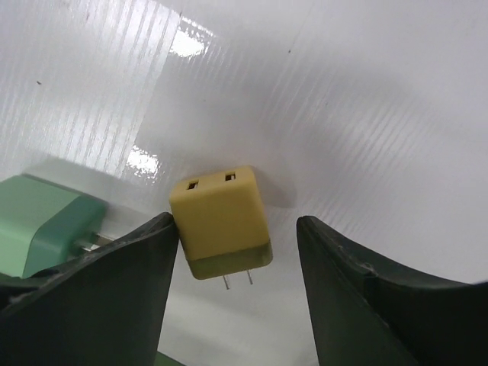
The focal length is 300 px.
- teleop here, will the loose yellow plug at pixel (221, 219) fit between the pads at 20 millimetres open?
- no
